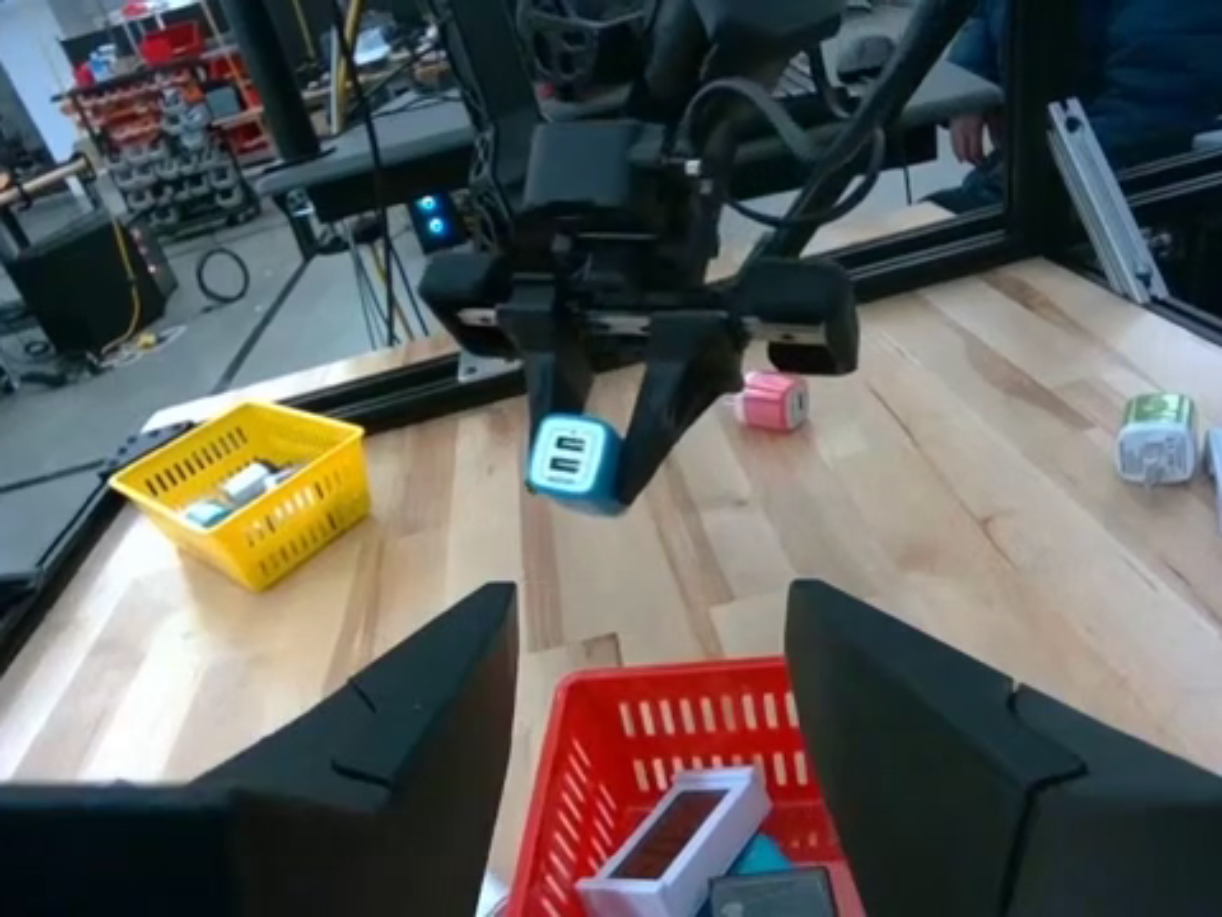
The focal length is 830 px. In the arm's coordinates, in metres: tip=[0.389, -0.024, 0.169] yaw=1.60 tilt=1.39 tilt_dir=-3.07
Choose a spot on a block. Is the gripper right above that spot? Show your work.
Block: at (576, 464)
Where the gripper would land: below the image
Offset right in the image ≈ -0.034 m
Offset up in the image ≈ 0.186 m
Image right, in the arm's axes = (cos(yaw), sin(yaw)) = (cos(1.60), sin(1.60)) = (-0.029, 1.000)
Image up, in the arm's axes = (-sin(yaw), cos(yaw)) = (-1.000, -0.029)
Move = offset right × image right + offset up × image up = -0.034 × (-0.029, 1.000) + 0.186 × (-1.000, -0.029) = (-0.185, -0.039) m
New position = tip + move = (0.389, -0.024) + (-0.185, -0.039) = (0.204, -0.063) m
Distance to move = √((-0.185)² + (-0.039)²) = 0.189 m
Lined up (within 0.02 m)? 0.189 ≥ 0.02, so no
